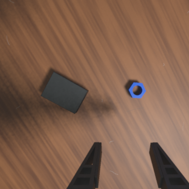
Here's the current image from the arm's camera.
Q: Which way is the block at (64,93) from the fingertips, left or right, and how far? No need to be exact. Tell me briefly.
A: I'd say 7 centimeters to the left.
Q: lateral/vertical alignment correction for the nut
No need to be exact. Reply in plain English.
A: 2 centimeters to the right and 3 centimeters up in the gripper frame.
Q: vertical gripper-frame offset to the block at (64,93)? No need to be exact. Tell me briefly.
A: Jog 3 centimeters up.
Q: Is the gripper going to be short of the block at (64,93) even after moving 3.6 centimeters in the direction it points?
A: yes
